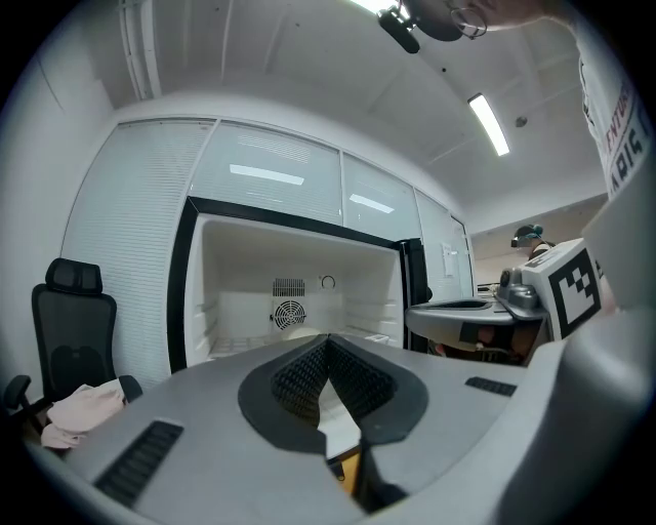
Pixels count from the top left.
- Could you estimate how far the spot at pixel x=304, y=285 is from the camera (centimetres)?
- 41.9 cm
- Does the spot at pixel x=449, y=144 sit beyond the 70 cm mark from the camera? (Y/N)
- Y
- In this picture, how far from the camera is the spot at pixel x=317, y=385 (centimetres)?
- 8.7 cm
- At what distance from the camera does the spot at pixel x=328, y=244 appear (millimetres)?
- 254 mm
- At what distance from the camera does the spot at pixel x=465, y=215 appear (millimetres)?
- 2780 mm
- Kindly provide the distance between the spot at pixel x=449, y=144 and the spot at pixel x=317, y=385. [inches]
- 126.7 in
